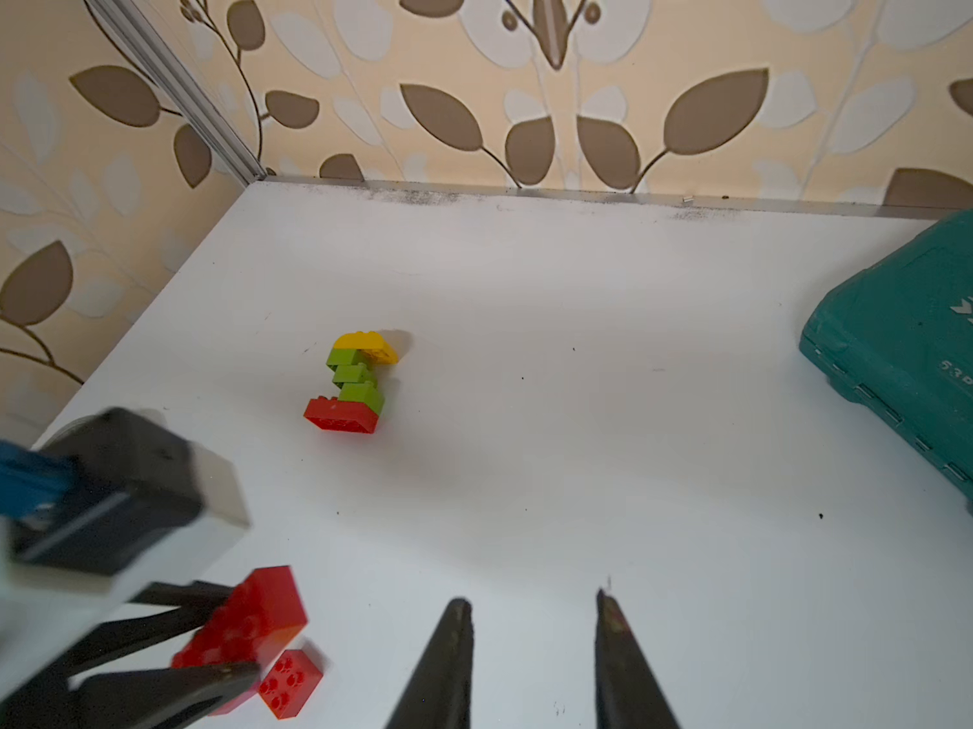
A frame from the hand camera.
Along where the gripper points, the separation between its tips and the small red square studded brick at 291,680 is 5.6 in.
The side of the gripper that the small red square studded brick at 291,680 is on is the left.
